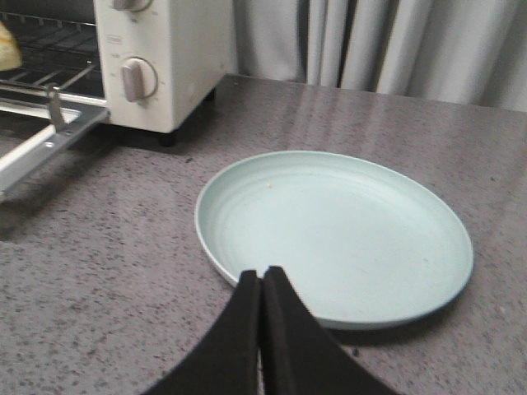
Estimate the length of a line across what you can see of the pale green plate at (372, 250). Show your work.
Actual size ≈ 19.2 cm
Opposite edges: (210, 180), (457, 293)
Size in pixels = sqrt((457 - 210)^2 + (293 - 180)^2) = 272 px
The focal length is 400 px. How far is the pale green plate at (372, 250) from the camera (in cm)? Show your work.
Distance from the camera = focal length * actual size / size in pixels = 400 * 19.2 / 272 = 28.2 cm
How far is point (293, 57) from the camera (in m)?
0.645
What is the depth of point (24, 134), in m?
0.412
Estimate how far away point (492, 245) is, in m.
0.338
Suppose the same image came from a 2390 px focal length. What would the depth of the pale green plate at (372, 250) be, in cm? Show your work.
Distance from the camera = focal length * actual size / size in pixels = 2390 * 19.2 / 272 = 168.7 cm
